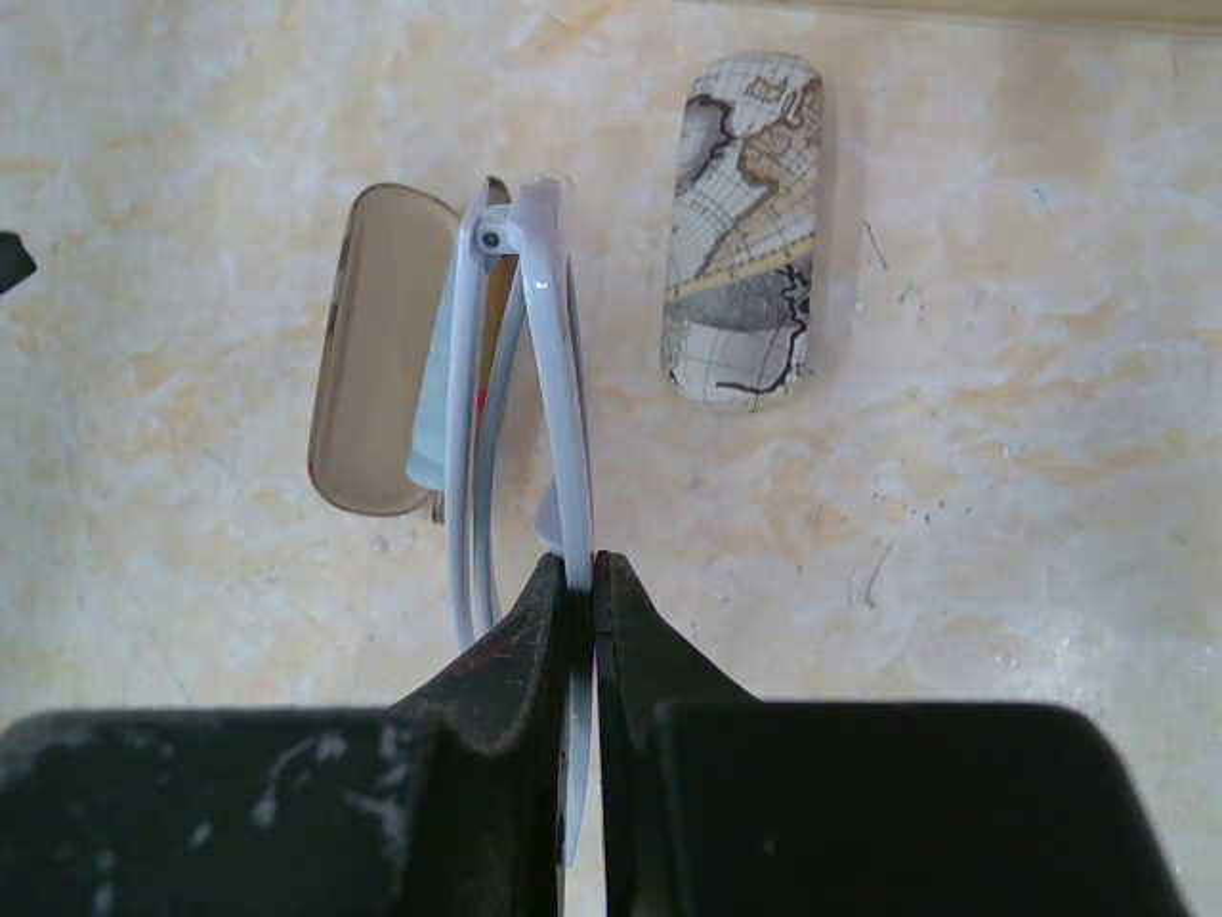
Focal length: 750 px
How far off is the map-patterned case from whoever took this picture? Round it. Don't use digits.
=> thirty centimetres
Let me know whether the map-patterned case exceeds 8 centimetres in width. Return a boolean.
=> false
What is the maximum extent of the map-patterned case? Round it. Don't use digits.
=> sixteen centimetres
